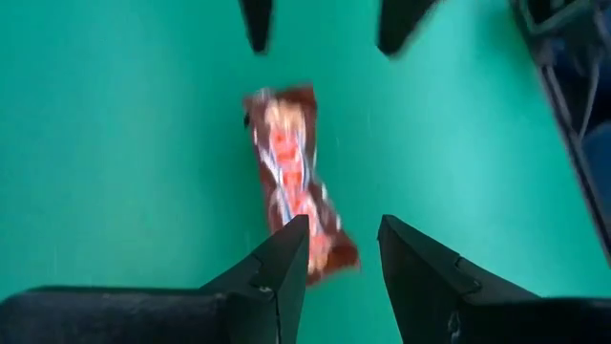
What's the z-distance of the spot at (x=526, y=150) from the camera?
It's roughly 21.5 cm from the lens.
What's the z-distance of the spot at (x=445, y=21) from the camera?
It's roughly 23.1 cm from the lens.
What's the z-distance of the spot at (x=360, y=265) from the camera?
It's roughly 16.0 cm from the lens.
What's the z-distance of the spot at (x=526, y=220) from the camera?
It's roughly 19.8 cm from the lens.
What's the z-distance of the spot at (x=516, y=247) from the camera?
It's roughly 18.9 cm from the lens.
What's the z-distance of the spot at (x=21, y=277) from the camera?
It's roughly 12.2 cm from the lens.
